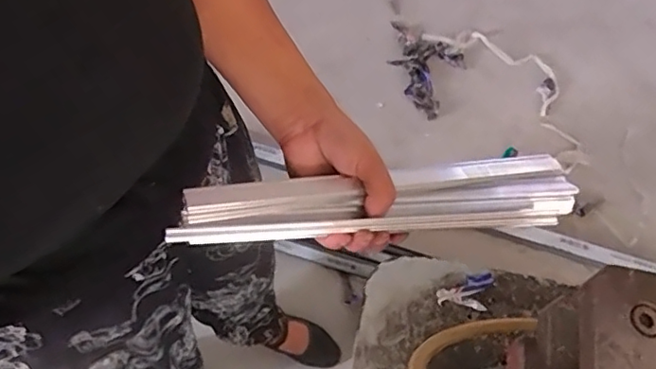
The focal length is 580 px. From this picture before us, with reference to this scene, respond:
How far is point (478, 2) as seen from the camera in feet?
6.910

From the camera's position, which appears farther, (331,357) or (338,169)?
(331,357)

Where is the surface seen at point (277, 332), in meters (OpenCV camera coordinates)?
(-0.113, 0.334, 1.314)

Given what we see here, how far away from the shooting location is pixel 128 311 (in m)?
0.559

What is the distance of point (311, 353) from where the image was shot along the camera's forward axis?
53.07 inches

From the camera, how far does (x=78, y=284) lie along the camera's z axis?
46.4 cm

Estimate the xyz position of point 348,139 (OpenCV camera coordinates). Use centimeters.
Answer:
(1.7, -3.7, 48.5)

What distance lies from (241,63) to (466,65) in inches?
57.72

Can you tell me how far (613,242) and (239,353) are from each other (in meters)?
1.031

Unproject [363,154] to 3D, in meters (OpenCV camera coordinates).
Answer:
(0.030, -0.025, 0.482)

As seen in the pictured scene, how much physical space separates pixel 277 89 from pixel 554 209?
27.5cm

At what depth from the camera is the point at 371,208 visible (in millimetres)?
480

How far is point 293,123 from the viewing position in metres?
0.487

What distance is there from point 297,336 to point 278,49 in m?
0.988

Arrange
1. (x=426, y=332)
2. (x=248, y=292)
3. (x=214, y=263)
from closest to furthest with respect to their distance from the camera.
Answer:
(x=426, y=332)
(x=214, y=263)
(x=248, y=292)

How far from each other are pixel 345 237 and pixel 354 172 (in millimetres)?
54

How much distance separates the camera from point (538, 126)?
1734 mm

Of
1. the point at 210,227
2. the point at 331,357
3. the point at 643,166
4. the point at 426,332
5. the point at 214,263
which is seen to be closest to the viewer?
the point at 210,227

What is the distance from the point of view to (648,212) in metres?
1.634

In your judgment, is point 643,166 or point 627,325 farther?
point 643,166

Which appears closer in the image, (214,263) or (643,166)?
(214,263)

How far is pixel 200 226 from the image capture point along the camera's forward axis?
450mm

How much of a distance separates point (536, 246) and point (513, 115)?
0.428 meters
